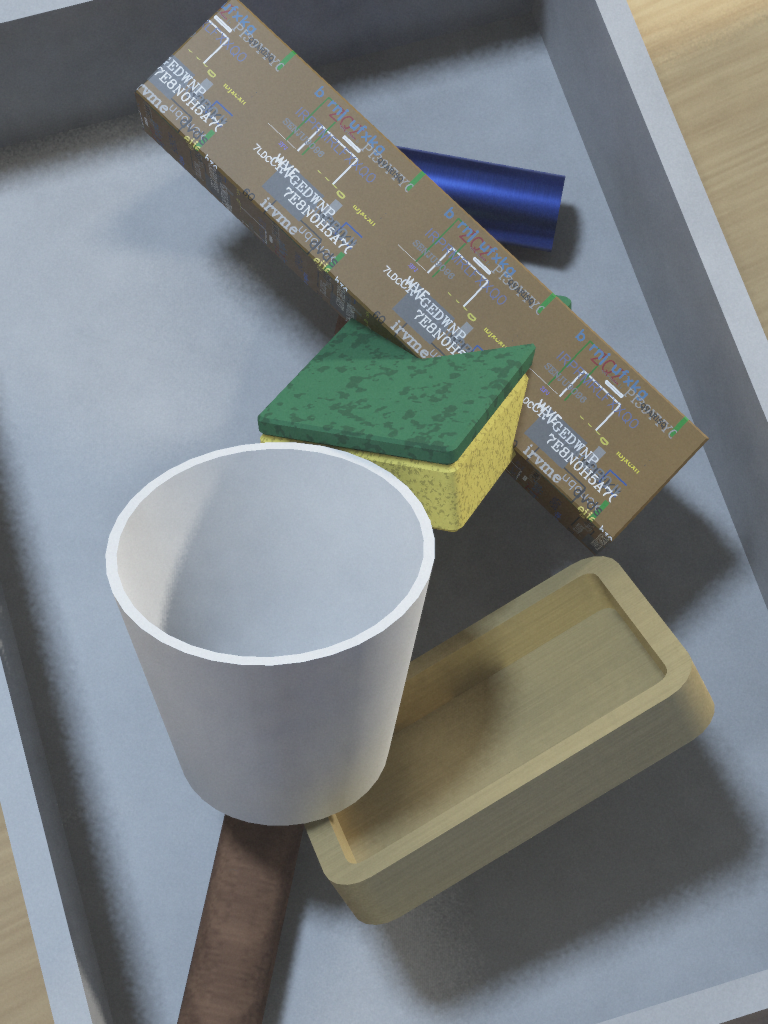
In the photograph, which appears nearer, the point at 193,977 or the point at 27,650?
the point at 193,977

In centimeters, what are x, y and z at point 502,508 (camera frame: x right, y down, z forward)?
(4.0, -0.1, 68.2)

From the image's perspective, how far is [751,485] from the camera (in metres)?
0.650

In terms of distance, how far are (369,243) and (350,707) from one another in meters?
0.154

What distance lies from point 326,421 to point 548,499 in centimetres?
8.4

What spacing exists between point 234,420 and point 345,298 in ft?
0.274

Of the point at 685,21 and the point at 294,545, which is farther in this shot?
the point at 685,21

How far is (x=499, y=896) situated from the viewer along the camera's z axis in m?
0.635

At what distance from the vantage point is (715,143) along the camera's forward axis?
0.738 m

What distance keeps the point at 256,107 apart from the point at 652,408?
153 millimetres

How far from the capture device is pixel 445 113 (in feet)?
2.419

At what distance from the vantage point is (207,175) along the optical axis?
2.099 feet

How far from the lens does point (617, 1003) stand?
2.047 ft

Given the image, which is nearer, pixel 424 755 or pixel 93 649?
pixel 424 755

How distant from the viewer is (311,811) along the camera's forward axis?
0.578 m

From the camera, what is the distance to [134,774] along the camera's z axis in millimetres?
648

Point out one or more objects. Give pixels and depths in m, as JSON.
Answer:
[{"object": "cup", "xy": [274, 591], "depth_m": 0.609}]

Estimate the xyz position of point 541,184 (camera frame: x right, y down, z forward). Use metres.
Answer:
(0.054, -0.113, 0.697)
